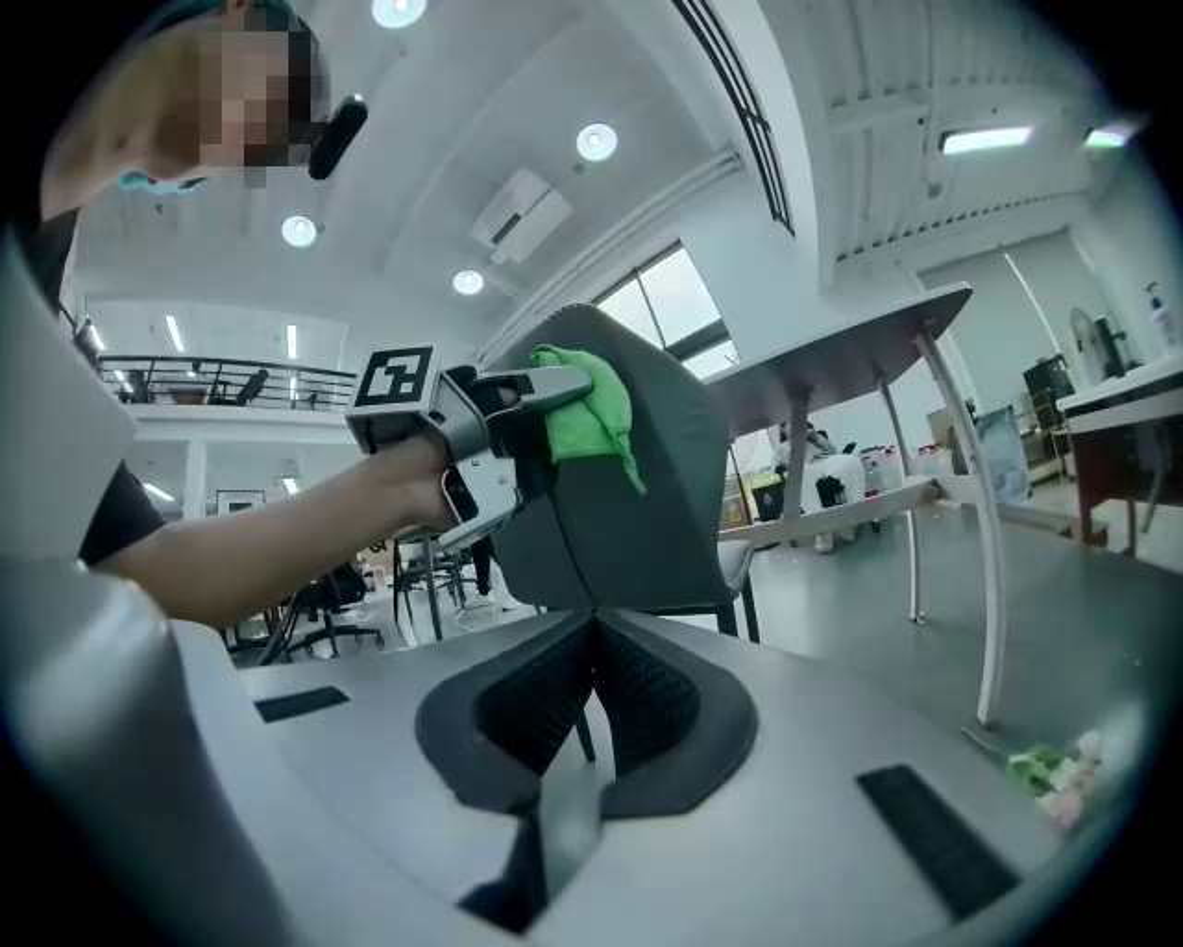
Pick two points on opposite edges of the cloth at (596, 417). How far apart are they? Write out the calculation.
True span ≈ 7.6 cm
Edge pixels: (546, 427), (630, 412)
Span in pixels = √((630 − 546)² + (427 − 412)²) = 85 px
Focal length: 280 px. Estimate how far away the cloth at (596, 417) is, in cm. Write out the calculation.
Distance from the camera = focal length × true span / span in pixels = 280 × 7.6 / 85 = 25.0 cm
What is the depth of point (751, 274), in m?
2.92
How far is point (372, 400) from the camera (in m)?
0.16
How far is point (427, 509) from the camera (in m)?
0.18
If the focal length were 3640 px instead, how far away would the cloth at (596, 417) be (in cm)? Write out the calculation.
Distance from the camera = focal length × true span / span in pixels = 3640 × 7.6 / 85 = 325.5 cm
